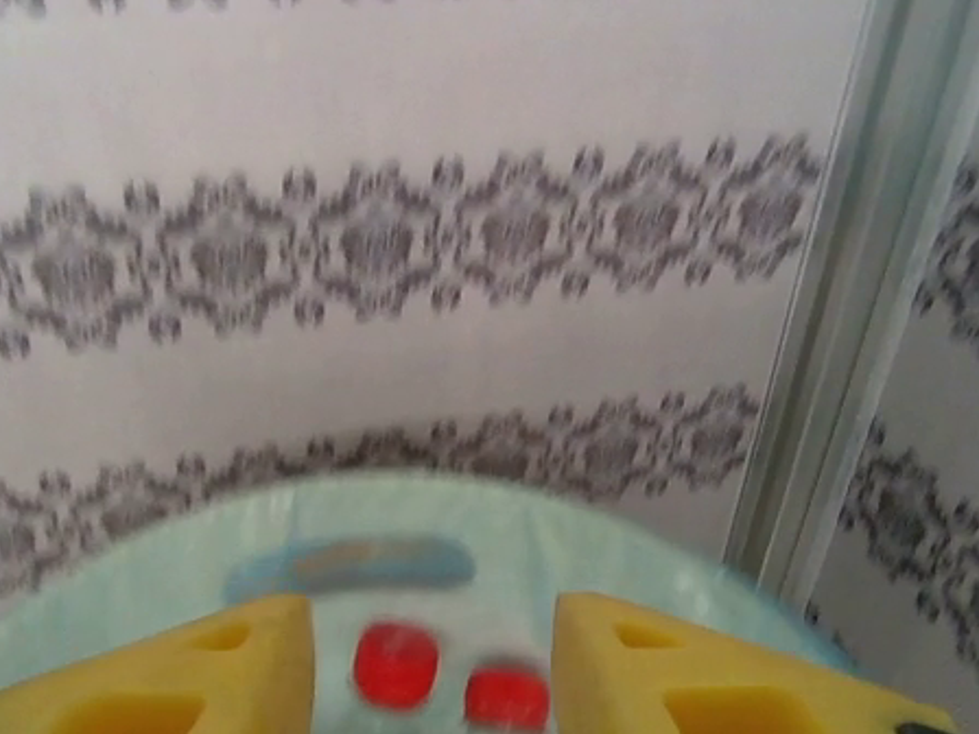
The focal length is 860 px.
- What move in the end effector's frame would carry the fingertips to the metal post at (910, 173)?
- Right by 7.9 inches, down by 1.2 inches, forward by 10.9 inches
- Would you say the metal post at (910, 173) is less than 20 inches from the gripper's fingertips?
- Yes
